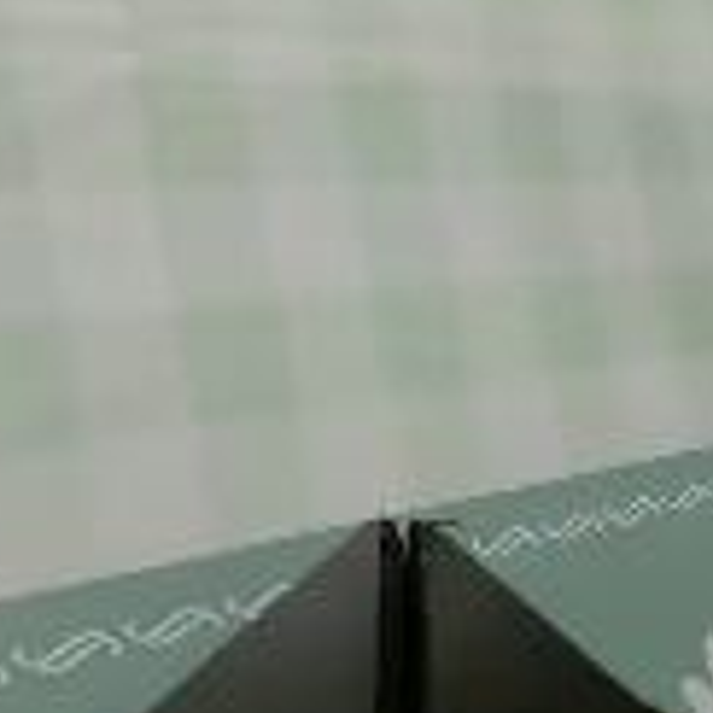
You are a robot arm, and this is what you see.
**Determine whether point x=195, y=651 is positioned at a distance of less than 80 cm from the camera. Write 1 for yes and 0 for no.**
1

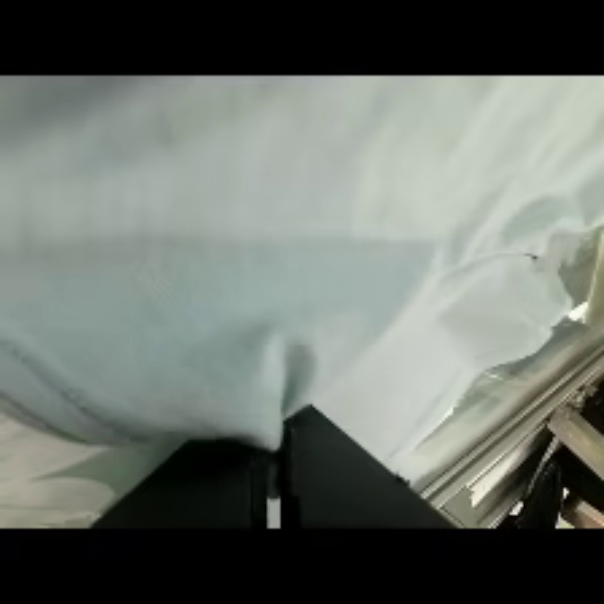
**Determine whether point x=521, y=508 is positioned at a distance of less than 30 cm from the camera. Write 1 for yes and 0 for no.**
0

